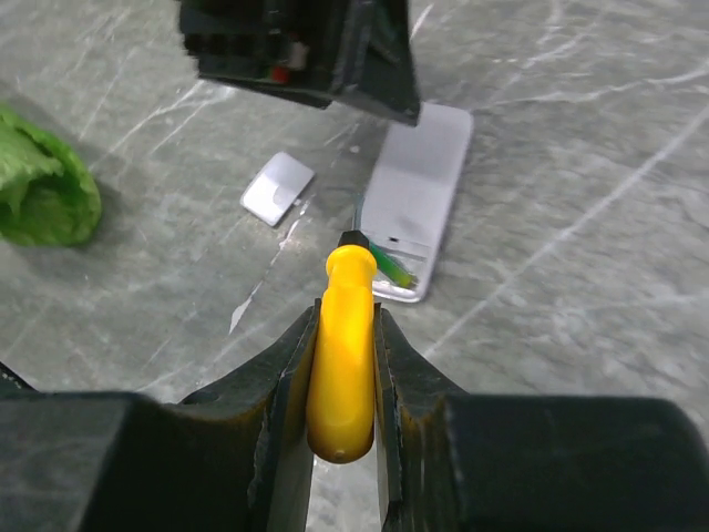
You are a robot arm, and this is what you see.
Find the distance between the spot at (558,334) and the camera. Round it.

about 25 cm

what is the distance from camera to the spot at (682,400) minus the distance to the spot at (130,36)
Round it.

about -16 cm

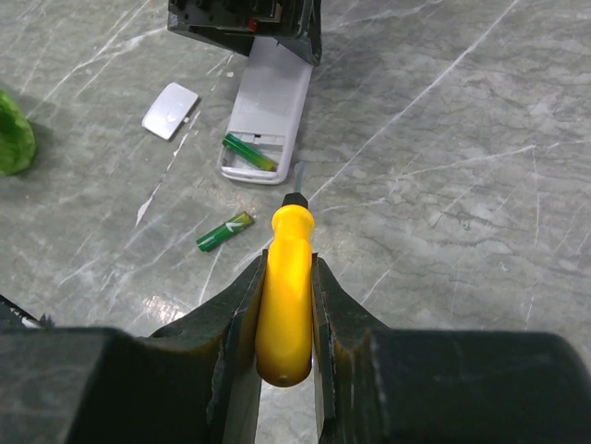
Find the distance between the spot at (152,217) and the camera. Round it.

about 29 cm

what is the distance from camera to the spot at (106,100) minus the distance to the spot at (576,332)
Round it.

about 14 cm

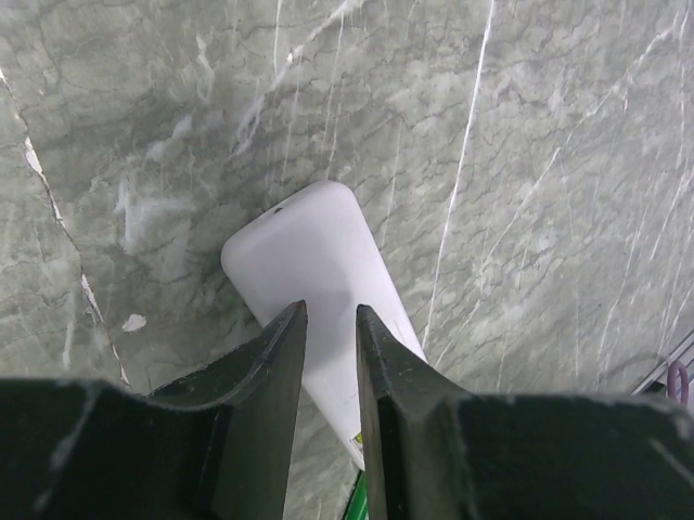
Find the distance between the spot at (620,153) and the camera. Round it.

about 30 cm

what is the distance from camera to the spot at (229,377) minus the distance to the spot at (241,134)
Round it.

about -6 cm

